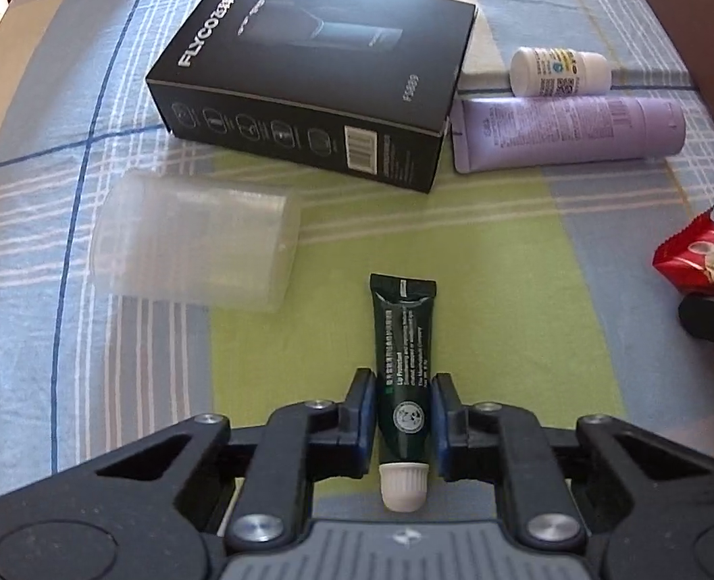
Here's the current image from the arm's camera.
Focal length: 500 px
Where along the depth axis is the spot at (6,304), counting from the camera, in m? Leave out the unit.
0.193
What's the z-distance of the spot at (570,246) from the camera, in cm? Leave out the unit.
19.2
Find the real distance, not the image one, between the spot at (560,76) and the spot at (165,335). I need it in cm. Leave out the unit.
20.6
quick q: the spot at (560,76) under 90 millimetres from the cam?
No.
